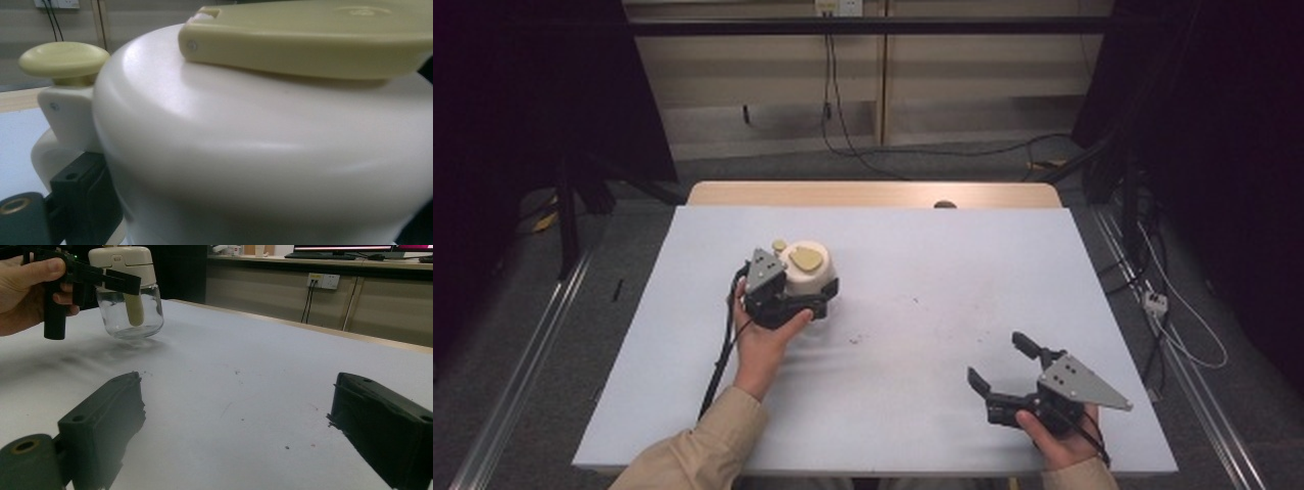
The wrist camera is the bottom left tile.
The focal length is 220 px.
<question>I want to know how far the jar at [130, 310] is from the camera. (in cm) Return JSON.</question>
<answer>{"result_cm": 30.4}</answer>
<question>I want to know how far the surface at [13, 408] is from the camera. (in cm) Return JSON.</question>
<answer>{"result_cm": 22.1}</answer>
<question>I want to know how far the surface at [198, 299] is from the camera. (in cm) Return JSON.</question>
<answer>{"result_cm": 145.5}</answer>
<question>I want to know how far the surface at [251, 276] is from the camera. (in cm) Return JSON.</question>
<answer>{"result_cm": 153.8}</answer>
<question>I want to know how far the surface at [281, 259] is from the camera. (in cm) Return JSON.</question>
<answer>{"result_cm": 136.8}</answer>
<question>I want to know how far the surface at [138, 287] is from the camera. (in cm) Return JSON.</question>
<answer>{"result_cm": 27.2}</answer>
